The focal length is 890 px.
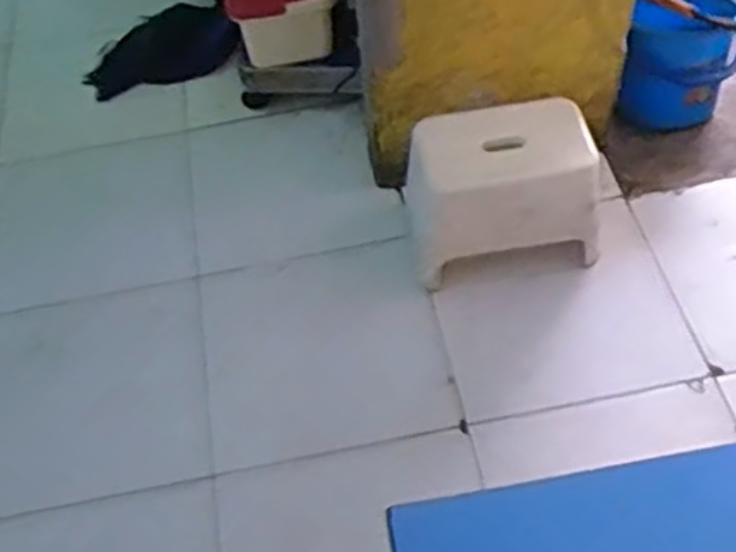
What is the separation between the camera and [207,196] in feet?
5.930

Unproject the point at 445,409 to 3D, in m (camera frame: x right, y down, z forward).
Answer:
(0.126, 0.218, 1.449)

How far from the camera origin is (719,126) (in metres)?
1.853

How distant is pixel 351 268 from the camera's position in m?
1.651

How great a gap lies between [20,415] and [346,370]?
568 mm

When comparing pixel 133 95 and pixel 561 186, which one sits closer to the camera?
pixel 561 186

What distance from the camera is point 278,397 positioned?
1.506 m

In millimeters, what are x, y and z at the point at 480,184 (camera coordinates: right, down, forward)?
(182, -147, 1434)

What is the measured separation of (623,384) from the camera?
1.442 m

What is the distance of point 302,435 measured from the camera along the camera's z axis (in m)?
1.457

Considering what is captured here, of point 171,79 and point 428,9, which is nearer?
point 428,9

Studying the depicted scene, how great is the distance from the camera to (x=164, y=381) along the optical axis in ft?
5.113

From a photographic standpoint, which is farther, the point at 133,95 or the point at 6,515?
the point at 133,95

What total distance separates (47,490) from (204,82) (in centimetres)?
100.9

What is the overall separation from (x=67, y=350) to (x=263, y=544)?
54.8cm

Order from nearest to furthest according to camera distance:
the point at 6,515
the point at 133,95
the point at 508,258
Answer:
the point at 6,515 → the point at 508,258 → the point at 133,95

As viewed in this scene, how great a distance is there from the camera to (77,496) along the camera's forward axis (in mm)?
1442

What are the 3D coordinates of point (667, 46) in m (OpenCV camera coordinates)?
(0.581, -0.446, 1.725)

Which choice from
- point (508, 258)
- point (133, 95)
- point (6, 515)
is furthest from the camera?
point (133, 95)

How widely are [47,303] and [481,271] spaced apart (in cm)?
81.0

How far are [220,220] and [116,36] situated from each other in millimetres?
703

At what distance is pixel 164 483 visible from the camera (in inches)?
56.47
